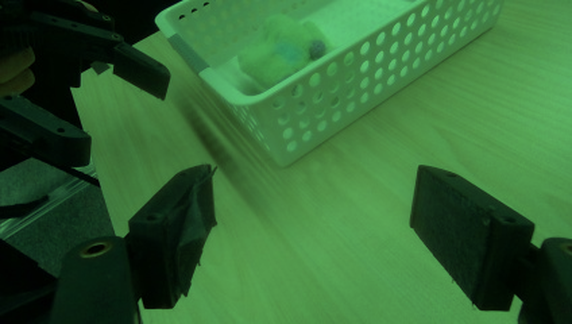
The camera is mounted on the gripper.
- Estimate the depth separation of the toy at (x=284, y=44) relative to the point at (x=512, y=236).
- Approx. 19.8 cm
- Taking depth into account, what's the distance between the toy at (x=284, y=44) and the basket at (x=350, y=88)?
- Approx. 7.9 cm
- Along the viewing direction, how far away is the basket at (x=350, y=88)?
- Approx. 22.7 cm
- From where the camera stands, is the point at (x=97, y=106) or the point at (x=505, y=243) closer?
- The point at (x=505, y=243)
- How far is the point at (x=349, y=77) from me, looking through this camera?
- Approx. 21.8 cm
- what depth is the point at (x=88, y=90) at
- Approx. 41.2 cm
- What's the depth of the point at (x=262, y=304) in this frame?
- Approx. 18.5 cm
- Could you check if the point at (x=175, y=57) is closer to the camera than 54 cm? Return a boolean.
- True
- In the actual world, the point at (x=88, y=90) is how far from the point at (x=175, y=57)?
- Approx. 13.4 cm
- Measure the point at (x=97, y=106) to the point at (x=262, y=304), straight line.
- Approx. 33.9 cm
